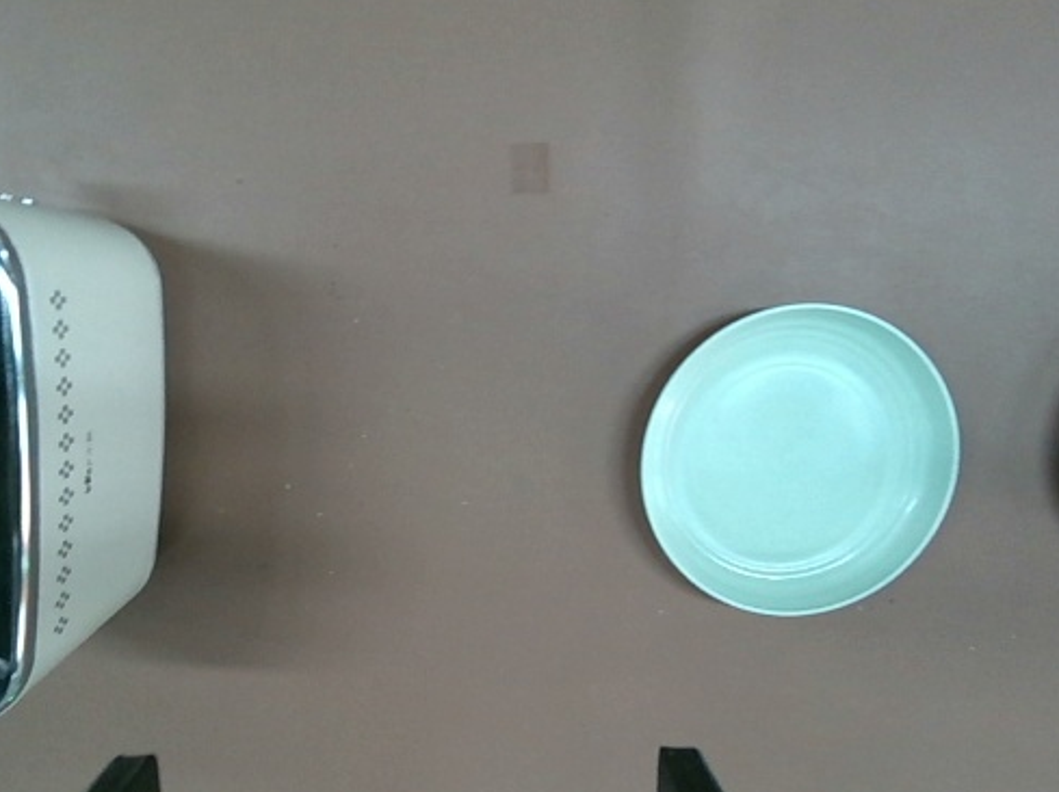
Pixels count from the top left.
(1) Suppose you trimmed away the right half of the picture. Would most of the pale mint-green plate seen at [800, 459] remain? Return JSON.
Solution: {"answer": "no"}
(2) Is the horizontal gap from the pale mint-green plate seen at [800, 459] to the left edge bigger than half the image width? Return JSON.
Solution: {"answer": "yes"}
